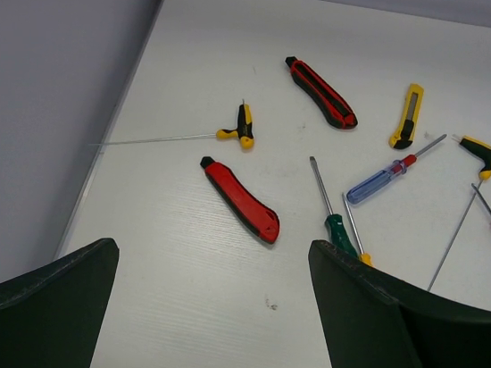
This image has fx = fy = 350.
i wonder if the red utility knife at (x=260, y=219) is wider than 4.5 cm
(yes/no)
no
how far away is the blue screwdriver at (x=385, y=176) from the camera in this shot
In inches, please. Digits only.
19.2
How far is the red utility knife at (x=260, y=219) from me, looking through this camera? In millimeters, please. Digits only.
460
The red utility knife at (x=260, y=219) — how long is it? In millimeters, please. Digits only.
154
